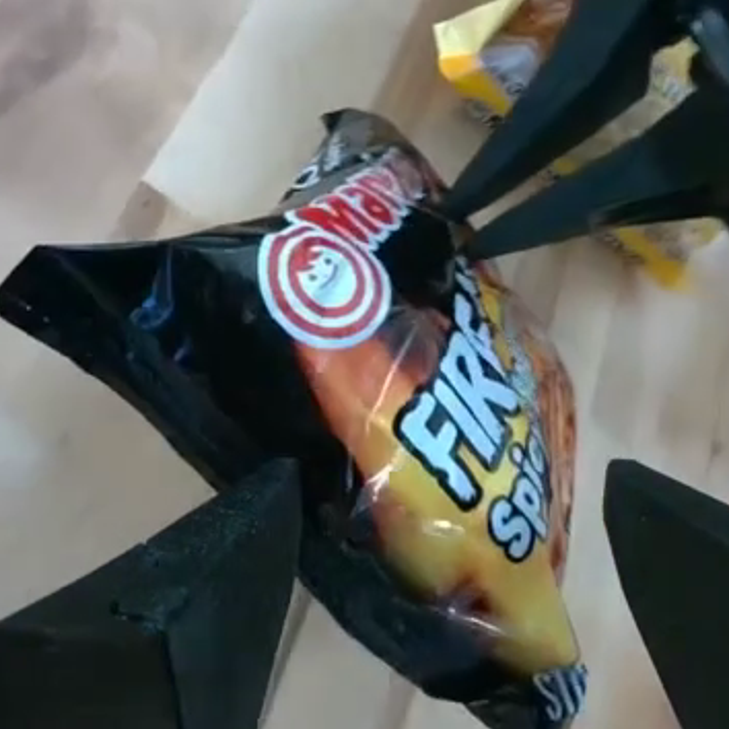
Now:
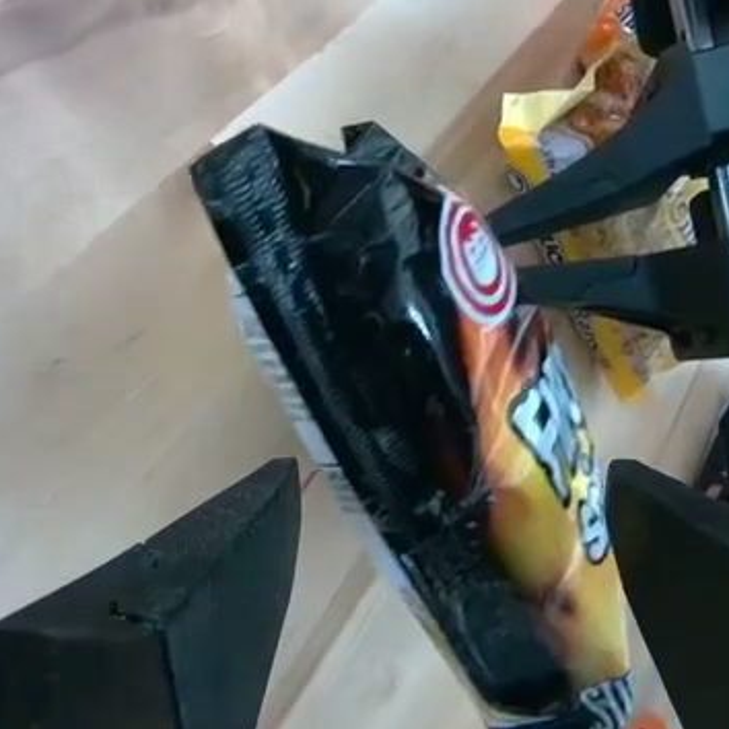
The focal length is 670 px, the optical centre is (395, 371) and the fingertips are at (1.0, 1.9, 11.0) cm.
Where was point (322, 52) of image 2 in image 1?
[224, 57]
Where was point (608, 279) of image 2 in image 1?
[607, 181]
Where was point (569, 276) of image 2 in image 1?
[568, 199]
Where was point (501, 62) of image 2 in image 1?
out of view
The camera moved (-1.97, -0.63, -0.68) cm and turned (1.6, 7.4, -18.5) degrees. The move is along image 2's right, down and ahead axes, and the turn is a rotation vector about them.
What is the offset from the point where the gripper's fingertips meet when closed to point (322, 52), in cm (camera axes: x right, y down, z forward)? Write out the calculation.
Match in image 1: (224, 57)
Lens distortion: small
With the camera's turn undone = (224, 57) rotated by (-1.6, -7.4, 18.5) degrees = (243, 17)
Parallax in x = 243 - 322 = -79 px
Pixels from centre = 243 - 395 = -152 px
Depth = (focal length × move right - pixels from centre × move ahead) / parallax = (670 × (-1.97) - (-152) × (-0.68)) / (-79) = (-1319.9 - 103.36) / (-79) = -1423.26 / (-79) = 18.0 cm
Right of the camera = (x - centre x) × depth / focal length = (322 - 395) × 18.0 / 670 = -2.0 cm
Down from the camera = (y - centre y) × depth / focal length = (52 - 371) × 18.0 / 670 = -8.6 cm
From the fingertips = (right, down, depth) - fingertips = (-2.0, -8.6, 18.0) - (1.0, 1.9, 11.0) = (-3.0, -10.5, 7.0) cm
Would closing now pinch that exact spot? no
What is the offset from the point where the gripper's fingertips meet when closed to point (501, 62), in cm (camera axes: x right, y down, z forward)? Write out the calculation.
Match in image 1: out of view, so can't triangulate
Depth ≈ 23.8 cm
Right of the camera = (x - centre x) × depth / focal length = (501 - 395) × 23.8 / 670 = 3.8 cm
Down from the camera = (y - centre y) × depth / focal length = (62 - 371) × 23.8 / 670 = -11.0 cm
From the fingertips = (right, down, depth) - fingertips = (3.8, -11.0, 23.8) - (1.0, 1.9, 11.0) = (2.8, -12.9, 12.8) cm
Would closing now pinch that exact spot? no
